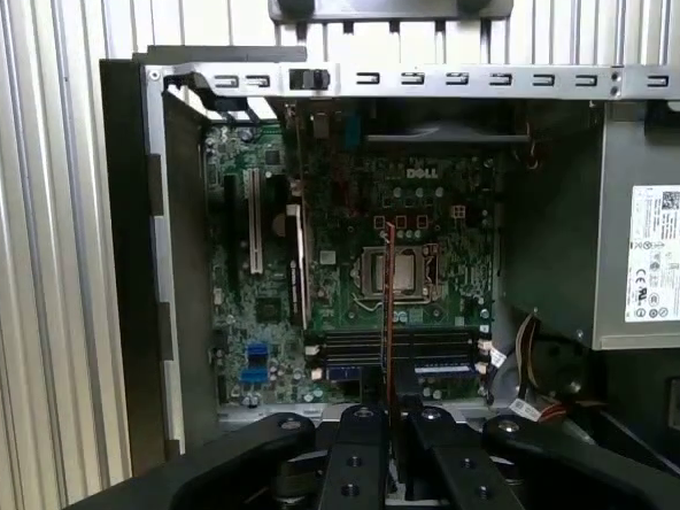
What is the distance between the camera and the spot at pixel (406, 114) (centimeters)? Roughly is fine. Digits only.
24
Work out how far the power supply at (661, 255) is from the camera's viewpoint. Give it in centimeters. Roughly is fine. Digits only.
25
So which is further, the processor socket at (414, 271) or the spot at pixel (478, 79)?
processor socket at (414, 271)
